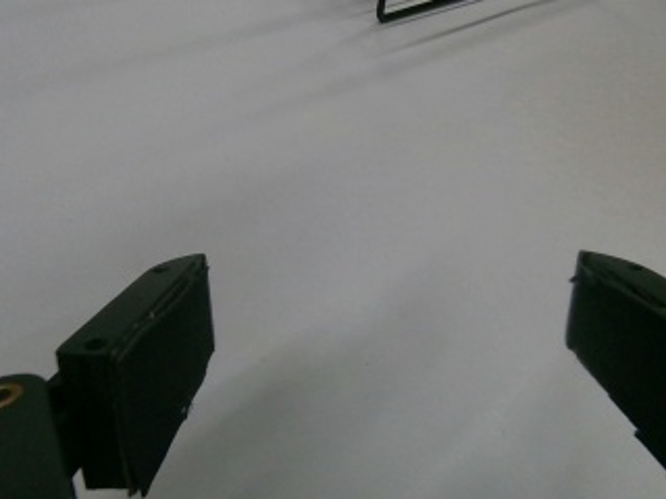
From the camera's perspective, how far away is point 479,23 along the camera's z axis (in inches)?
10.73

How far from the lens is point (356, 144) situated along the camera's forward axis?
0.642 feet

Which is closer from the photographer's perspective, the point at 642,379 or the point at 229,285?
the point at 642,379

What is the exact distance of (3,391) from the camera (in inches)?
2.51

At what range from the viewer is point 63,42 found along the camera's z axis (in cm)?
21.7

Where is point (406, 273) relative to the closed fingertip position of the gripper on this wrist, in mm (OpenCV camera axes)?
(14, 1, 45)

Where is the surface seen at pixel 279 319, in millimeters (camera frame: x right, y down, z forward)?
(-17, 22, 143)

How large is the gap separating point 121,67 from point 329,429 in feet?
0.612

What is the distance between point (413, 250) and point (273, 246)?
5.0 cm

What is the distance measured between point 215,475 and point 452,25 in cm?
26.5

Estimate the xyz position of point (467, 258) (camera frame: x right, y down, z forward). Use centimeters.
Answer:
(4.9, 0.3, 16.5)

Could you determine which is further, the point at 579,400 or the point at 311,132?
the point at 311,132

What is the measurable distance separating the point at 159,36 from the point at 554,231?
0.208 meters

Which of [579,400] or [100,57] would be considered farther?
[100,57]

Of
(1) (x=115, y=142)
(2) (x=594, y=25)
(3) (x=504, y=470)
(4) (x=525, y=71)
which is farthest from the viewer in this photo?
(2) (x=594, y=25)

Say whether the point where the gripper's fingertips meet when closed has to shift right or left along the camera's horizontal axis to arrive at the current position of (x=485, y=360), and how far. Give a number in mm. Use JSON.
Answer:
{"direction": "right", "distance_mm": 36}

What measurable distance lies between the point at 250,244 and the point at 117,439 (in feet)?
0.324

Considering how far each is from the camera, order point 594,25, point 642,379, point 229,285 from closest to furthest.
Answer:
point 642,379
point 229,285
point 594,25

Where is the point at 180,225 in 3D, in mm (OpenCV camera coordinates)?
(-54, -8, 161)

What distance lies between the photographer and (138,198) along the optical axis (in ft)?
0.545

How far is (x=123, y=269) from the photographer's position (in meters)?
0.148

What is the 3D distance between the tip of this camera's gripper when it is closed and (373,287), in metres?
0.041

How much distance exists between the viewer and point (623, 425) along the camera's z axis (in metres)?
0.133

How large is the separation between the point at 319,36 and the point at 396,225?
0.436ft

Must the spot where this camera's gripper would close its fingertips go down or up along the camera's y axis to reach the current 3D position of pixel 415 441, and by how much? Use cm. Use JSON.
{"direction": "down", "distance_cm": 4.6}

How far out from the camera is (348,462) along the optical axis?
0.395 feet

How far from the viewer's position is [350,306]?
14.9cm
